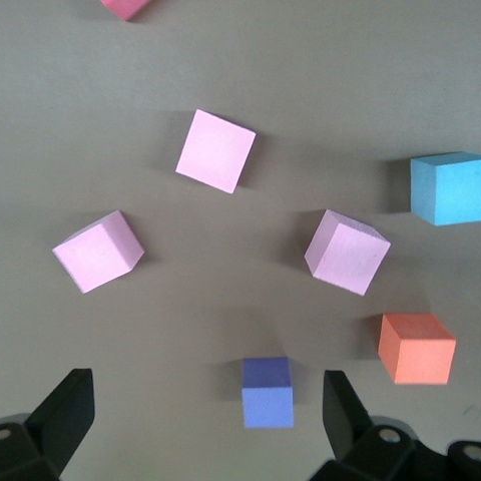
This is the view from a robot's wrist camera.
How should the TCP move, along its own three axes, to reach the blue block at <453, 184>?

Measured from the fingertips in gripper coordinates, the blue block at <453, 184> lies 22.4 centimetres right, 10.2 centimetres up and 22.0 centimetres forward.

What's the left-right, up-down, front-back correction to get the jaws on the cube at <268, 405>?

5.2 centimetres right, 15.6 centimetres down and 28.7 centimetres forward in the hand's frame.

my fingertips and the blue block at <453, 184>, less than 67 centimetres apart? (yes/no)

yes

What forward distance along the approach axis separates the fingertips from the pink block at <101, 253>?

Looks like 24.4 centimetres.

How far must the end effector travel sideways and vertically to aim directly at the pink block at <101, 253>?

12.7 centimetres left and 3.2 centimetres up should do it.

